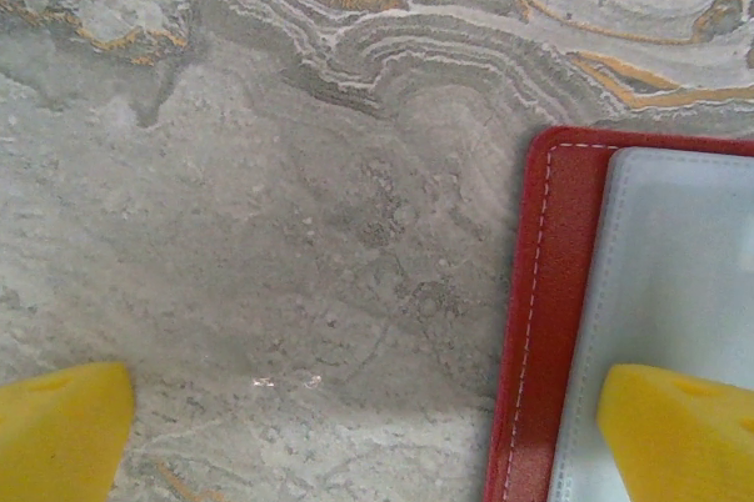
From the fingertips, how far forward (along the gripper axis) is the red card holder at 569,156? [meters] 0.016 meters
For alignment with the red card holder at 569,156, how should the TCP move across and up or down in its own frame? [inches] 1.4 inches right, 1.6 inches up
